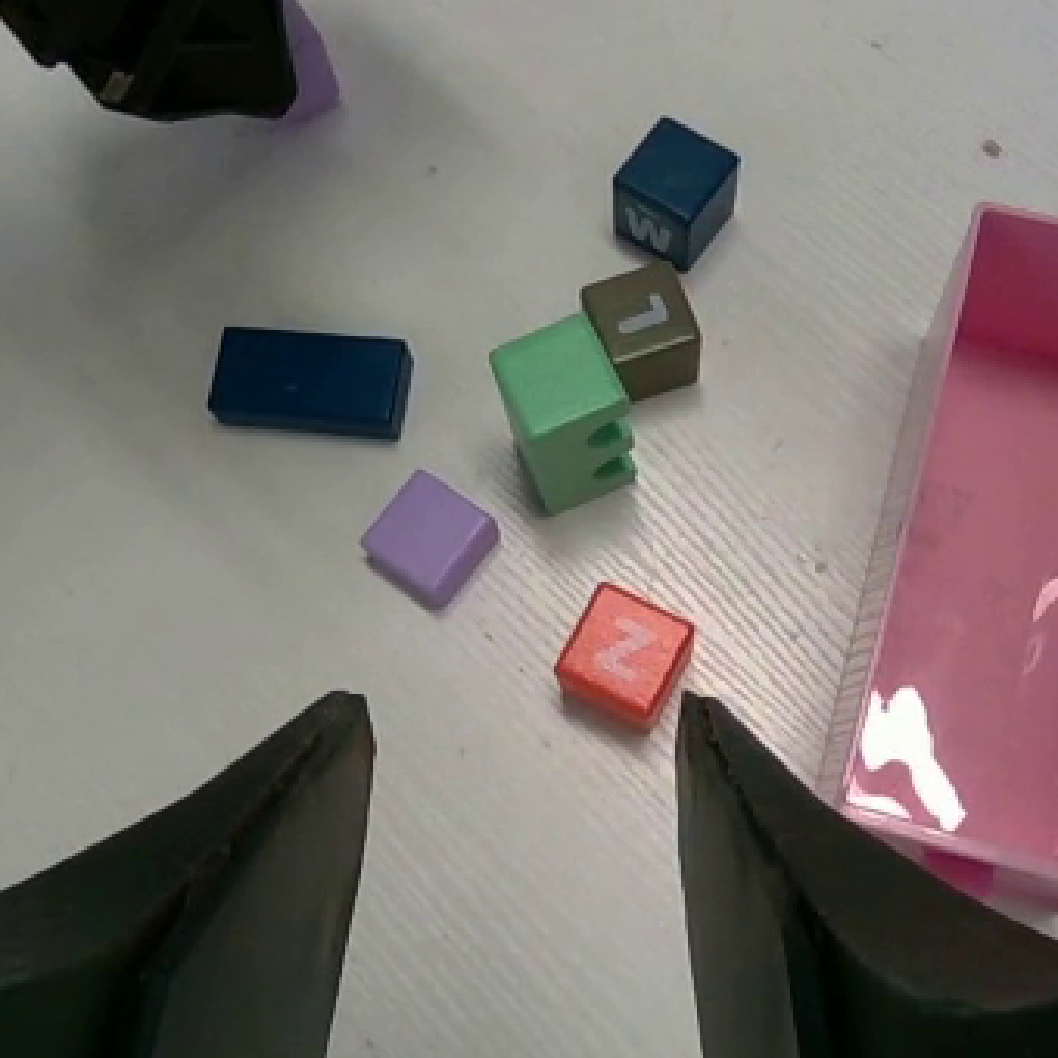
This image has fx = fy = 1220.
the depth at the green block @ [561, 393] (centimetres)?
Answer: 32cm
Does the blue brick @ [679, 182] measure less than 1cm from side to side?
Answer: no
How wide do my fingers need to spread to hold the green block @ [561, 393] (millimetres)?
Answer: 30mm
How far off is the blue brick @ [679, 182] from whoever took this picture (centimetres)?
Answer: 37cm
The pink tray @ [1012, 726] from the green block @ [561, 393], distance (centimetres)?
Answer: 16cm
